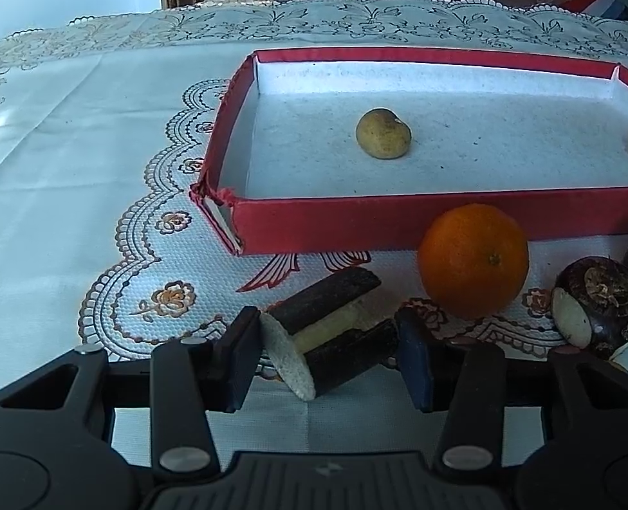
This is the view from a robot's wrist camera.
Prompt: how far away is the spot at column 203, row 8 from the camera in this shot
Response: 58 cm.

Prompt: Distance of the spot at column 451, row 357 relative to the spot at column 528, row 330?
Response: 8 cm.

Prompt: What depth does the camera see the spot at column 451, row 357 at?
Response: 10 cm.

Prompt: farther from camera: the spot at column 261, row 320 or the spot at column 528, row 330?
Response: The spot at column 528, row 330.

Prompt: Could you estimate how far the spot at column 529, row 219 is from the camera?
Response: 19 cm.

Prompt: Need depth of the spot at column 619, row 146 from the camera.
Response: 28 cm.

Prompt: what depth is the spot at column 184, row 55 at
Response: 42 cm.

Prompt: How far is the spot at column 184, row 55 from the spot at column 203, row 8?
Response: 22 cm.

